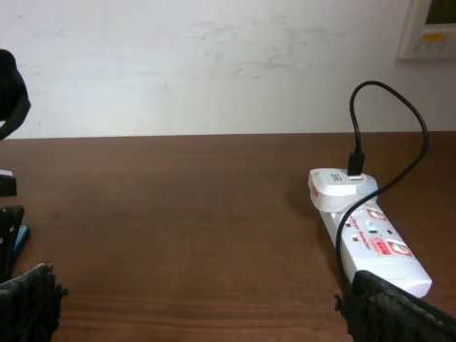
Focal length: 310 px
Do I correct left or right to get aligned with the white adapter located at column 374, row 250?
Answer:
The answer is right.
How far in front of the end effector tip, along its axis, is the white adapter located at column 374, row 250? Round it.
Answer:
It's 7 inches.
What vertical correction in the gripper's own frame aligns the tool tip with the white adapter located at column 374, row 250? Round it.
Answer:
You'd move 5 inches down.
